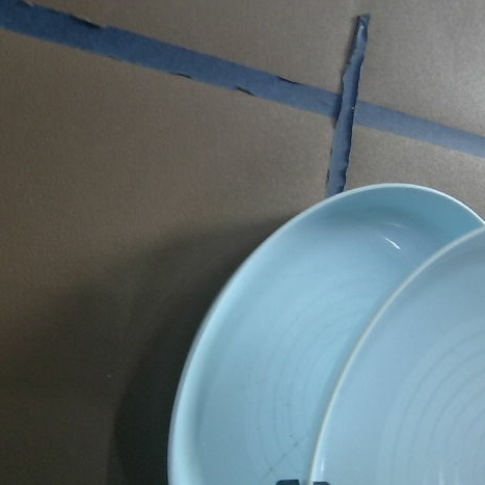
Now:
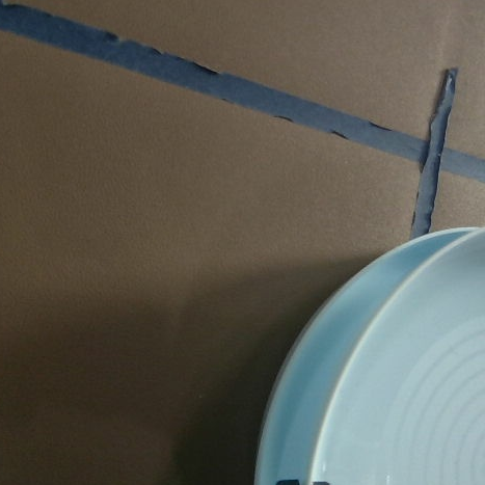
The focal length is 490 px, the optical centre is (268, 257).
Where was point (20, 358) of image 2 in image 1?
out of view
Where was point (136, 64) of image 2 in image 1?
[1, 19]
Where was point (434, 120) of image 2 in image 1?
[346, 72]
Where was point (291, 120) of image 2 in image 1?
[189, 77]
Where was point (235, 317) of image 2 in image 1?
[142, 292]
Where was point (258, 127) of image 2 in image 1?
[152, 86]
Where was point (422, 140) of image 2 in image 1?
[334, 94]
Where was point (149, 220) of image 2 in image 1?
[34, 196]
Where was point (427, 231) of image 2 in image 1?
[342, 188]
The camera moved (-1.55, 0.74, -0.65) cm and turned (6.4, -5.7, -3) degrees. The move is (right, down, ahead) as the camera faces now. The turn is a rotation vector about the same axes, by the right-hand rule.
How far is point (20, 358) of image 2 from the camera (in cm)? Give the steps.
Same point in image 1: out of view, so can't triangulate
Depth ≈ 14.8 cm
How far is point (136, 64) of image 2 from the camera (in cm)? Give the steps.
Same point in image 1: (1, 19)
Lens distortion: small
With the camera's turn undone = (1, 19) rotated by (-6.4, 5.7, 3) degrees = (82, 81)
Shift in x = 82 - 136 = -54 px
Pixels from centre = 82 - 268 = -186 px
Depth = (focal length · move right - pixels from centre · move ahead) / shift = (490 · (-1.55) - (-186) · (-0.65)) / (-54) = (-759.5 - 120.9) / (-54) = -880.4 / (-54) = 16.3 cm
